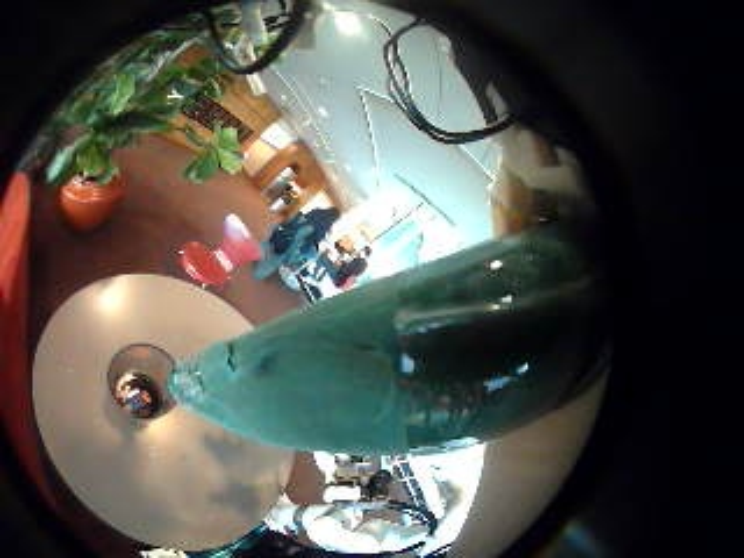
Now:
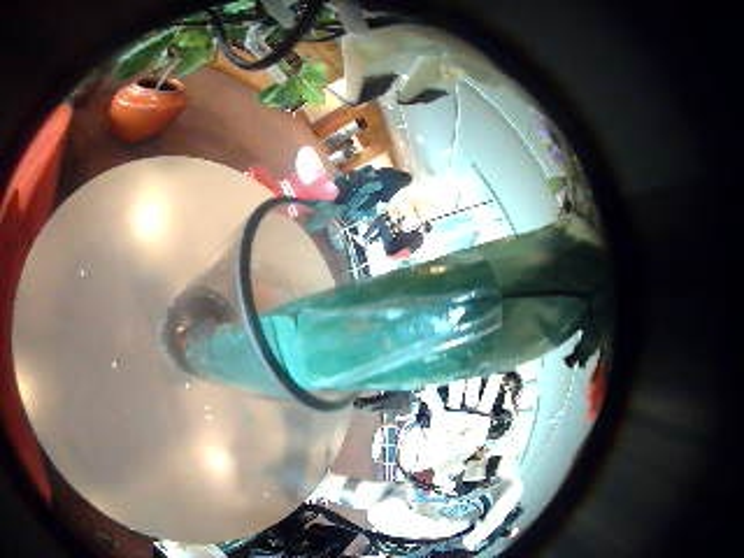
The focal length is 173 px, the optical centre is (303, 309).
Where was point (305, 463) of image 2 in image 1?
[245, 492]
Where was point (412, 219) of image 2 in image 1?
[361, 242]
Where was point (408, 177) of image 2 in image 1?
[337, 212]
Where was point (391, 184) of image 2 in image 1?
[323, 223]
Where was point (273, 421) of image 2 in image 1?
[203, 457]
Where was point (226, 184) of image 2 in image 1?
[147, 290]
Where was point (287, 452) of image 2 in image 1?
[222, 481]
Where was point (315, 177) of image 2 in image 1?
[242, 242]
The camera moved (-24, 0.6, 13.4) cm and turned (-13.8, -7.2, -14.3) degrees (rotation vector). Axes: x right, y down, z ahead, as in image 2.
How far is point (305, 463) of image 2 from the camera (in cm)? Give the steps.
Same point in image 1: (245, 492)
Lens distortion: too large to triangulate
Depth ~ 33.8 cm
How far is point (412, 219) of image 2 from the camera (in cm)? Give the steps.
Same point in image 1: (361, 242)
Lens distortion: too large to triangulate
Depth ~ 369.0 cm
